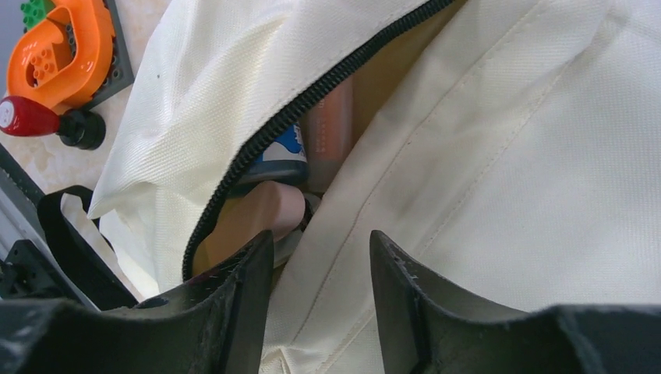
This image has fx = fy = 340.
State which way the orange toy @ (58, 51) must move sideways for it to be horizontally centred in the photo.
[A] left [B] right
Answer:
[B] right
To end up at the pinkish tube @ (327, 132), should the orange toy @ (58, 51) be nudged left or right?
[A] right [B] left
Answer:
[A] right
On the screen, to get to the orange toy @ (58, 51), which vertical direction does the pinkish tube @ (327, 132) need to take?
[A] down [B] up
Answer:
[B] up
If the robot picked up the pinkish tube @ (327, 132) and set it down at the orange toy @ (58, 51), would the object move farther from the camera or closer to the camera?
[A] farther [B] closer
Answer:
[A] farther
